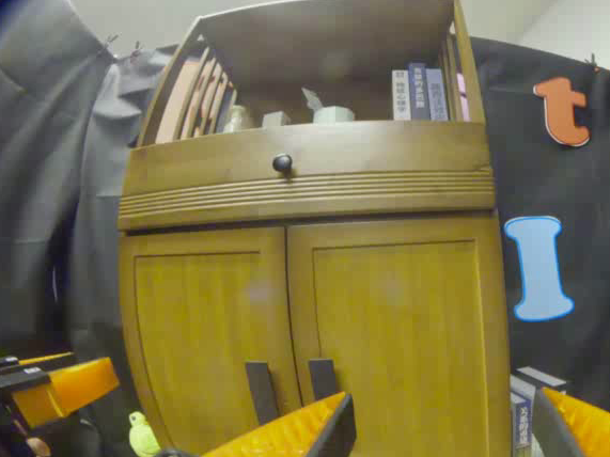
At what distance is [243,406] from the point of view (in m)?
0.41

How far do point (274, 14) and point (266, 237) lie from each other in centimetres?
62.0

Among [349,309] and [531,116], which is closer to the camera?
[349,309]

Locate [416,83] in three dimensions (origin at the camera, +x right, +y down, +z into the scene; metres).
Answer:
(0.213, -0.365, 0.666)

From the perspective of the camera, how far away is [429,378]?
0.37 meters

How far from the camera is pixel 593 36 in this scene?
970mm

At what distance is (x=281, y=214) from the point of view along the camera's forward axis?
17.41 inches

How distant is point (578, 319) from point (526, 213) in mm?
366

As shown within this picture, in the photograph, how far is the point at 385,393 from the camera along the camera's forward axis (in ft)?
1.24

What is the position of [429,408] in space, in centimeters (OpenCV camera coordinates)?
(14.0, 26.1, 36.0)

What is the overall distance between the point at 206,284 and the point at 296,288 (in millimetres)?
127

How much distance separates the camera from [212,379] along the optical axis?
422 millimetres

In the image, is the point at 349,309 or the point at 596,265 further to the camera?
the point at 596,265

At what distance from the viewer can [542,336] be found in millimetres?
667

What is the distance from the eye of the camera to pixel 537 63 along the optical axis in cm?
82.2

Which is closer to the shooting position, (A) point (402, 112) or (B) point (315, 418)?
(B) point (315, 418)

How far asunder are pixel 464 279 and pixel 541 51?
1.07 metres
